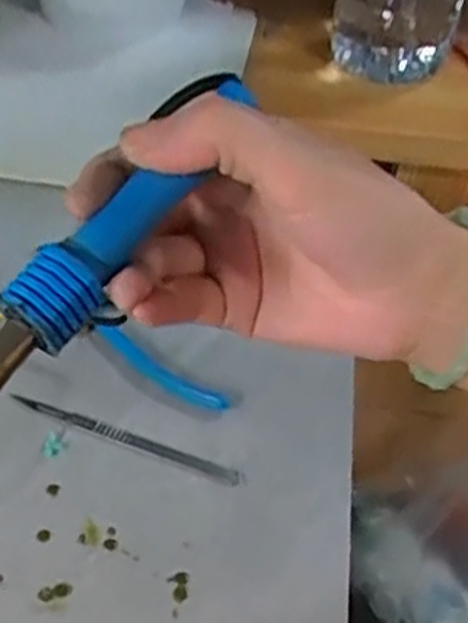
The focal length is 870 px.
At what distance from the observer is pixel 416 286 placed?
0.31 meters

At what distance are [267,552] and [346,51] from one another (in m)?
0.56

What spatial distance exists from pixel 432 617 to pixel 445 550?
0.285ft

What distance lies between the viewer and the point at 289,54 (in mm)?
882

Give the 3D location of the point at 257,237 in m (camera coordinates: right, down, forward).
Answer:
(0.009, -0.026, 0.337)

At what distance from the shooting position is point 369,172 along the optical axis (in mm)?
302

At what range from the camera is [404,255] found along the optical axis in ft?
1.01

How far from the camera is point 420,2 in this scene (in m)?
0.83

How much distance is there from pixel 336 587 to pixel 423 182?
0.47 m

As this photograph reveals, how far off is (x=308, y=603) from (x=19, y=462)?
17.7 centimetres

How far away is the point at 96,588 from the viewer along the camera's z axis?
412 mm

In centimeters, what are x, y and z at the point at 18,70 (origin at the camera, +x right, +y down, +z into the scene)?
(-18.0, -19.6, 77.0)

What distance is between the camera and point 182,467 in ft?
1.55

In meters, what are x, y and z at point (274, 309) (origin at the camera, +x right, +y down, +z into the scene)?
(0.016, 0.000, 0.336)

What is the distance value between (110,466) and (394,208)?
23.7 cm

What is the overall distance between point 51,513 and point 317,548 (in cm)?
14.1

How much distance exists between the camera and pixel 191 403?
20.06 inches

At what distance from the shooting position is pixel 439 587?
99.2 cm
